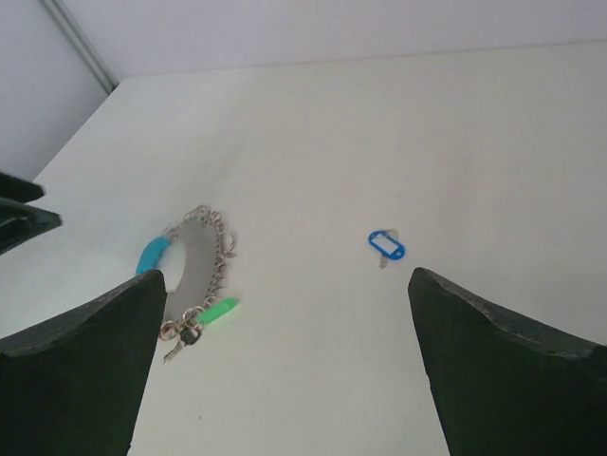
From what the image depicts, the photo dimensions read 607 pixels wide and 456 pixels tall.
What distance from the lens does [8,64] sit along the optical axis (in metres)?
0.789

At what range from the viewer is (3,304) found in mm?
592

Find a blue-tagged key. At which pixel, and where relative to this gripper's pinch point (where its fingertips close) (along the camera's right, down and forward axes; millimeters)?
[385,245], offset (100, 3, 322)

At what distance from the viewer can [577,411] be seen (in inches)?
2.54

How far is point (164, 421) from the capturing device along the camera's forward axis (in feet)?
1.369

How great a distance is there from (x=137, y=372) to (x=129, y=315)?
0.020 meters

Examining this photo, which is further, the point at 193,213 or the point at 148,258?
the point at 193,213

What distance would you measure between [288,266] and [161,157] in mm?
359

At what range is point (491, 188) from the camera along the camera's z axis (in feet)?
1.593

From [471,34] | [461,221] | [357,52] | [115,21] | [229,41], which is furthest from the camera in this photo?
[115,21]

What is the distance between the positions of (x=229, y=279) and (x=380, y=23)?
0.490 metres

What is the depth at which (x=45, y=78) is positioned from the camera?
2.816 feet

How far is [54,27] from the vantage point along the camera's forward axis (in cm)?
86.7

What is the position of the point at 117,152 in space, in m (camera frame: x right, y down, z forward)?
(-0.355, -0.144, 0.763)

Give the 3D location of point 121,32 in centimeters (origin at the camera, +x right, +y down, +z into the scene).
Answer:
(-39.4, -42.3, 86.6)

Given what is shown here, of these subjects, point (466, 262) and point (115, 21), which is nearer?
point (466, 262)

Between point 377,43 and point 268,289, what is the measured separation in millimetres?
479

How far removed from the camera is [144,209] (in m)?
0.634
